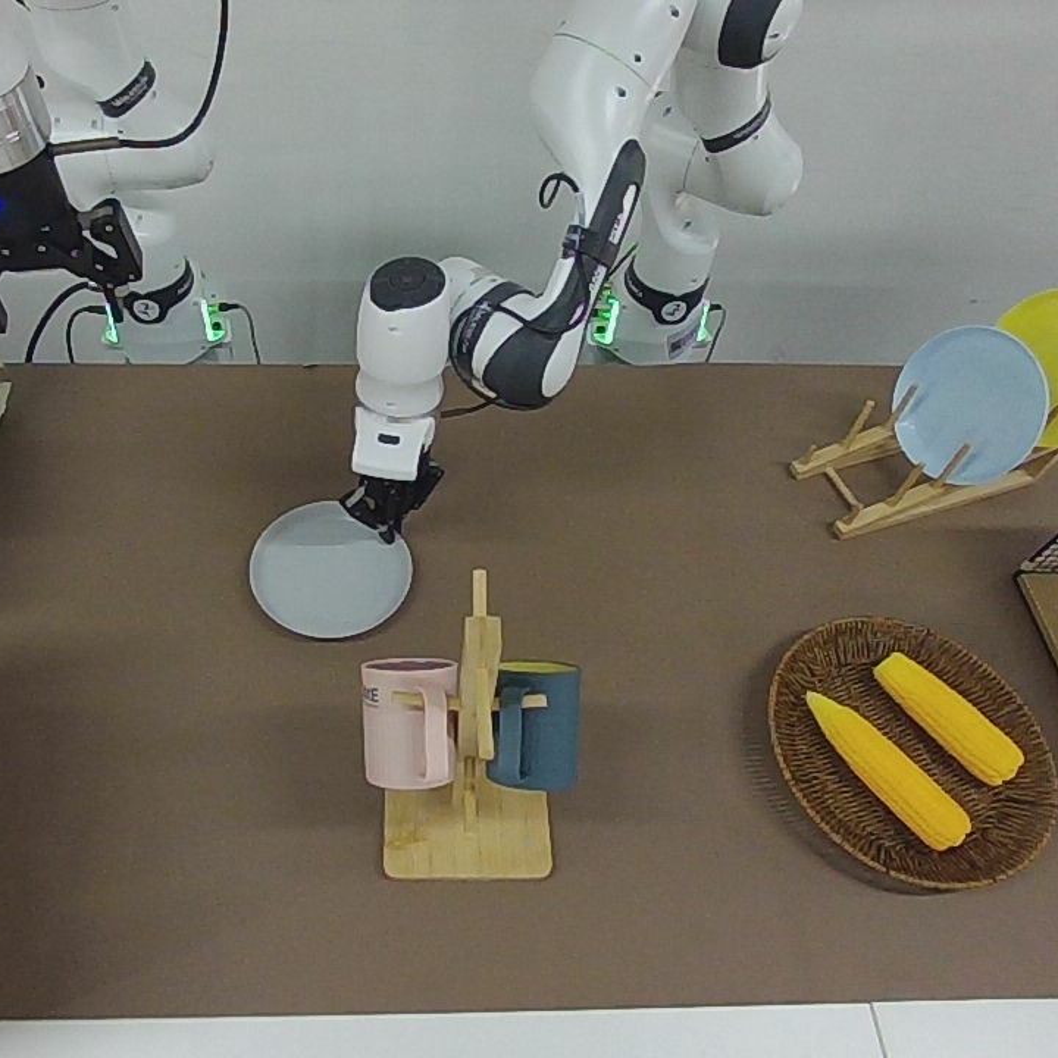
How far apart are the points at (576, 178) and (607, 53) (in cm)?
10.5
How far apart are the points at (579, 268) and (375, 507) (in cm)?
36.3
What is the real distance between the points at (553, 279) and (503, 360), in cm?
8.7
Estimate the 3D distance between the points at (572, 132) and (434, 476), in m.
0.39
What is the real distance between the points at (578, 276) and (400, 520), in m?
0.36
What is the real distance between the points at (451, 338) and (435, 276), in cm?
7.5
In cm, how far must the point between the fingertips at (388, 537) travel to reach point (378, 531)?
2.3
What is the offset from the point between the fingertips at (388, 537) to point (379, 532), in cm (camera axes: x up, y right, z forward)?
0.5, -0.9, -2.4
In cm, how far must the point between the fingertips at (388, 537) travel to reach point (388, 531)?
2.8
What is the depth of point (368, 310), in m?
0.81
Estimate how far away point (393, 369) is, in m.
0.83
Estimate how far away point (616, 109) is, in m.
0.80
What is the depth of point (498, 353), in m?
0.84
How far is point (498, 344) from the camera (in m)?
0.84
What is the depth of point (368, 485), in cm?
97.3
